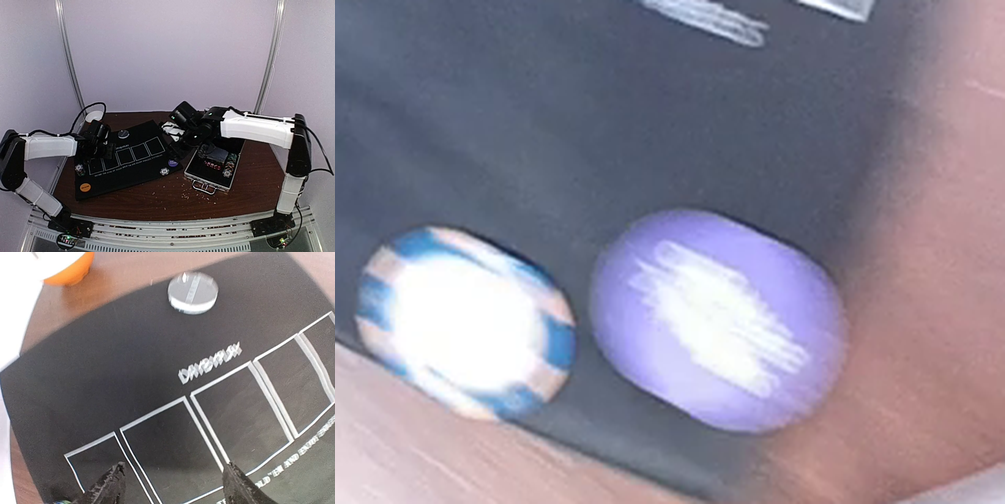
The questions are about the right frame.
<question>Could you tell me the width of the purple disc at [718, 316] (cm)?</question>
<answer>4.6 centimetres</answer>
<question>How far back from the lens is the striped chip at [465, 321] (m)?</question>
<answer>0.228 metres</answer>
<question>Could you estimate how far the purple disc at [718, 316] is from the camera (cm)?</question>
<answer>22.1 centimetres</answer>
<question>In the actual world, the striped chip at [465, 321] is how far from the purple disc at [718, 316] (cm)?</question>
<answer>6.3 centimetres</answer>
